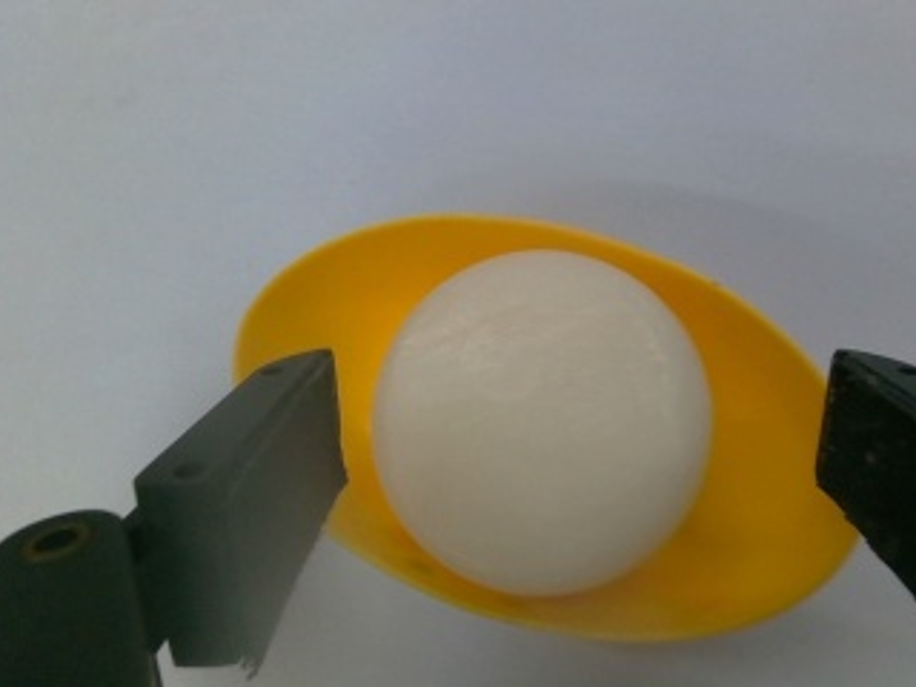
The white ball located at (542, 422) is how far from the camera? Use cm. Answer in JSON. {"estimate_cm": 11.4}
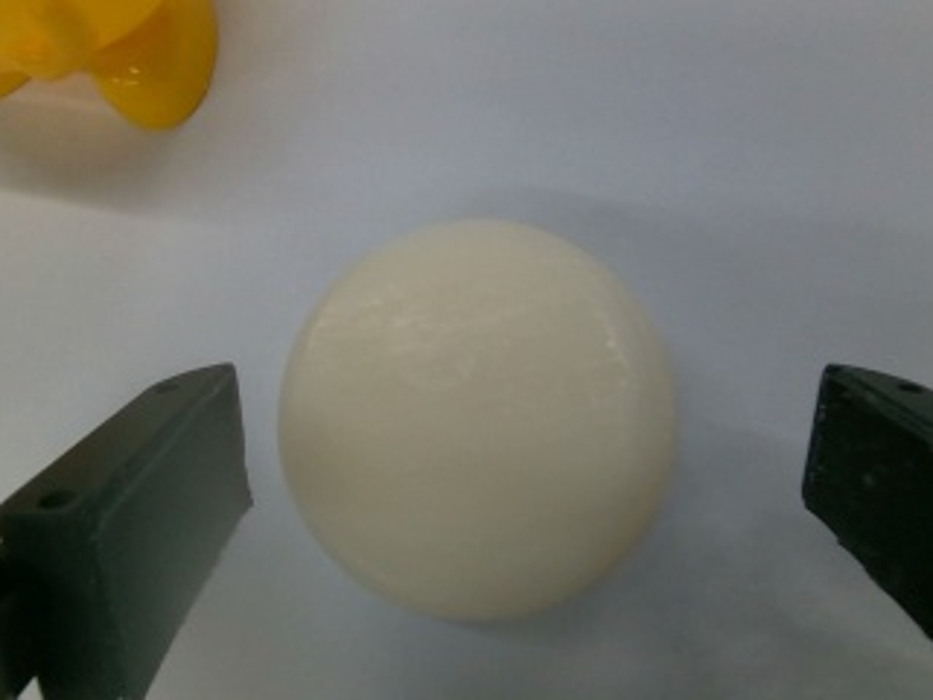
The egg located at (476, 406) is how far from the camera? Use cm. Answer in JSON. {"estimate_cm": 9.6}
